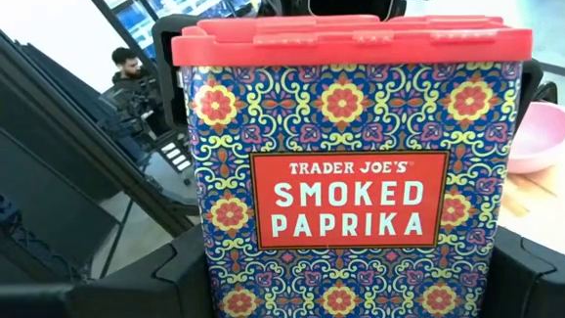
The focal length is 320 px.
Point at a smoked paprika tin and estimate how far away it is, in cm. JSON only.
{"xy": [353, 115], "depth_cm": 6.0}
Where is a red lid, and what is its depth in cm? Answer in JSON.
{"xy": [337, 39], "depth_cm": 5.6}
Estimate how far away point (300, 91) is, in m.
0.059
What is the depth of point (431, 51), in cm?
5.5
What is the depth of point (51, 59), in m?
2.630
